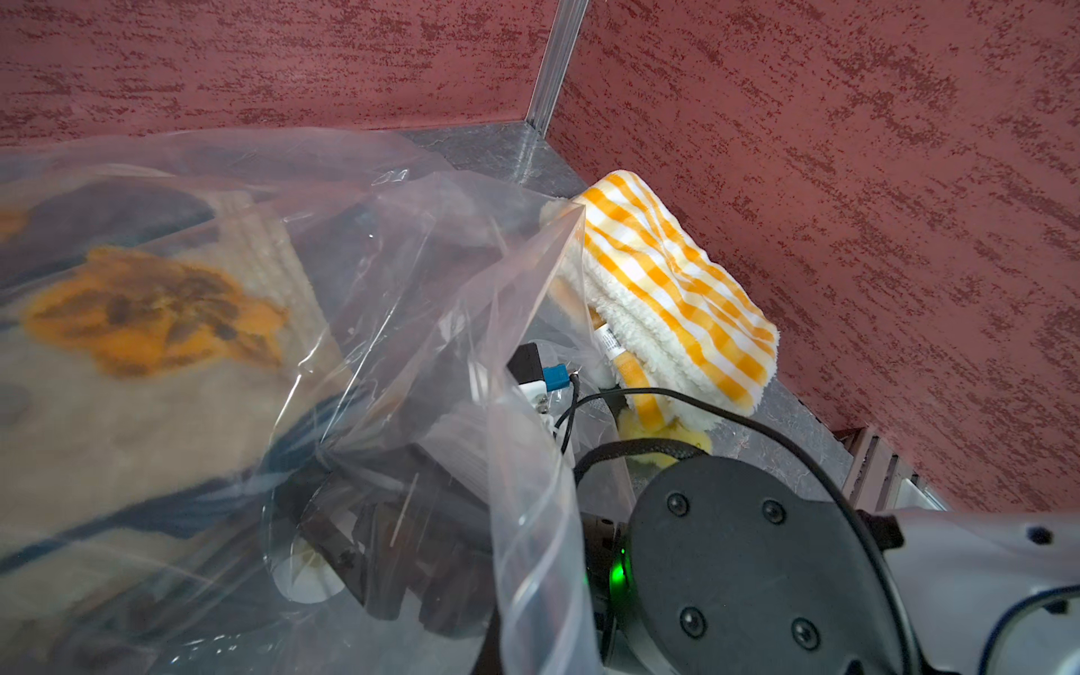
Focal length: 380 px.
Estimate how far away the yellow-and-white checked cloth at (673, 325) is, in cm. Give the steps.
True size ≈ 21.6 cm
Opposite edges: (585, 229), (753, 411)
Size in the image = √((753 − 585)² + (411 − 229)²) = 248 px
Depth = focal length × true size ÷ size in the image = 380 × 21.6 ÷ 248 = 33.1 cm
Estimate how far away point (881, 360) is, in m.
0.49
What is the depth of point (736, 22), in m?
0.49
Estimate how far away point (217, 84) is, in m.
0.42
